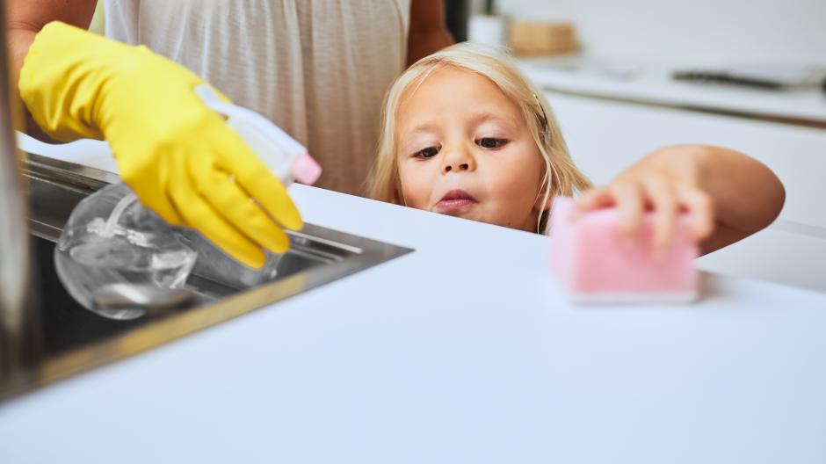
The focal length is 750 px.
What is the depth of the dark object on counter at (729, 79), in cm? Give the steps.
Opposite edges: (672, 73), (787, 84)
Actual span ≈ 34.2 cm
Span in the image = √((787 - 672)² + (84 - 73)²) = 116 px
Distance = focal length · actual span / span in the image = 750 · 34.2 / 116 = 221.1 cm
